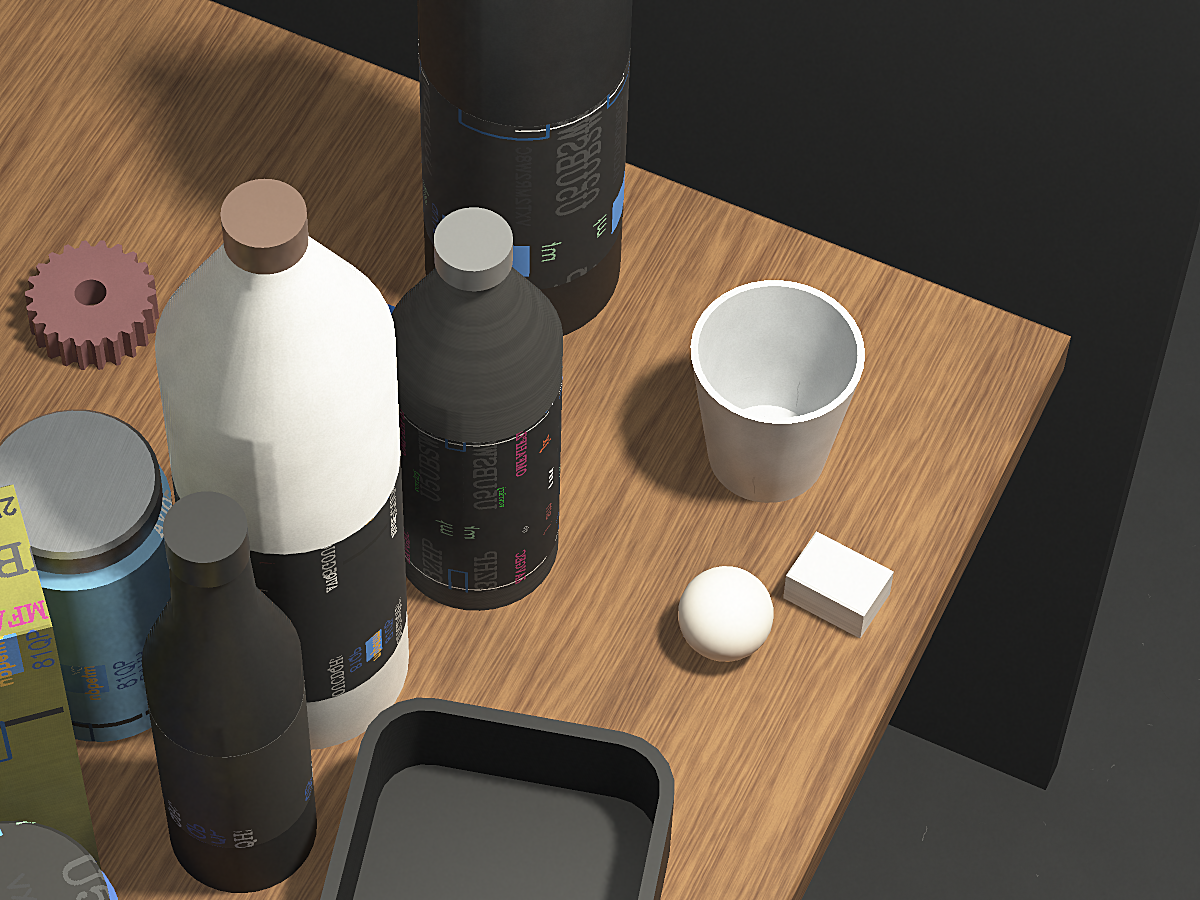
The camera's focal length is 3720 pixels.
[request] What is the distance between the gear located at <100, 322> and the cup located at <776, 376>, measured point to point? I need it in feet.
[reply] 1.0 feet
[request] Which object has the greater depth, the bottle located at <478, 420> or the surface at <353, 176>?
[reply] the surface at <353, 176>
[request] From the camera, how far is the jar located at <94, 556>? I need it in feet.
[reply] 4.6 feet
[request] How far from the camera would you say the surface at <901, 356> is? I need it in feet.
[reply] 5.4 feet
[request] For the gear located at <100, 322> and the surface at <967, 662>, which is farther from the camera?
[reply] the surface at <967, 662>
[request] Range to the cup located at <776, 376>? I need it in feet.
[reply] 5.3 feet
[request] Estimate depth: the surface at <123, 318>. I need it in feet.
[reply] 5.3 feet
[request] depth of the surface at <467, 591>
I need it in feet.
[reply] 5.1 feet
